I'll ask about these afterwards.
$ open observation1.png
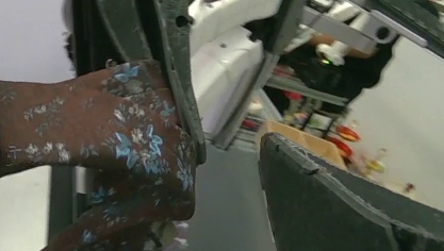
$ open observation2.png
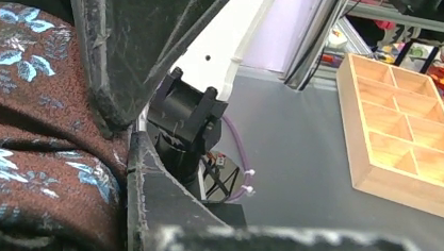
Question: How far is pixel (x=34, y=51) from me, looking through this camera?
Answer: 10.2 centimeters.

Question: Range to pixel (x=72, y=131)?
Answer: 9.3 centimeters.

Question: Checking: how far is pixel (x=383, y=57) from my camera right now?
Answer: 161.8 centimeters.

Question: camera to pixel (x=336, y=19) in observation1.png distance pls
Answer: 84.2 centimeters.

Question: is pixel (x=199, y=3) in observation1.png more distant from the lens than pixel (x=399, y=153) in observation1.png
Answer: No.

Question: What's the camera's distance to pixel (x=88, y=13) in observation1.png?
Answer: 25.2 centimeters.

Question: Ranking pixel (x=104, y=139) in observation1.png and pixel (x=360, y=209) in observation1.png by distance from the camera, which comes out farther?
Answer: Pixel (x=104, y=139) in observation1.png.

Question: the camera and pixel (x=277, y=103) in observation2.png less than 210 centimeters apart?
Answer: Yes.

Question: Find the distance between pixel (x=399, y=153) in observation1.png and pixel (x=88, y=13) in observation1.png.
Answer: 270.0 centimeters.

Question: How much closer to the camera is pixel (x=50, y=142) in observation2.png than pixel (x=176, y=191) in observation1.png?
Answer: 10.1 centimeters.

